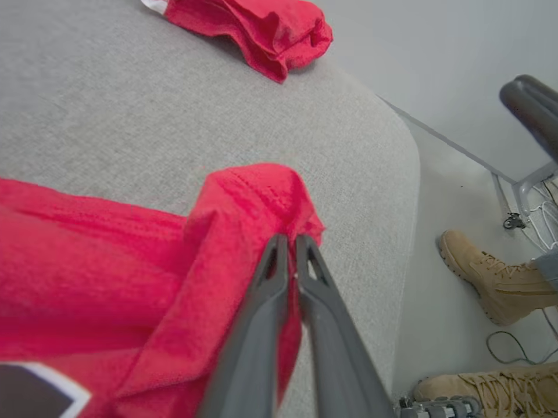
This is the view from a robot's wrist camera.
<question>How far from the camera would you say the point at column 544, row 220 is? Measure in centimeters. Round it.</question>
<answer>approximately 118 centimeters</answer>
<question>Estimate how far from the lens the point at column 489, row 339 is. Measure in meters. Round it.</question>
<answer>approximately 0.69 meters</answer>
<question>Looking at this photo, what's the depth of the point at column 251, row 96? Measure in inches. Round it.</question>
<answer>approximately 10 inches</answer>
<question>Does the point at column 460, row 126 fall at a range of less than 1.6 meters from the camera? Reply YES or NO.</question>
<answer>YES</answer>
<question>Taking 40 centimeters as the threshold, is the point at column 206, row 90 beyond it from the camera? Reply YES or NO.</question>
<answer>NO</answer>
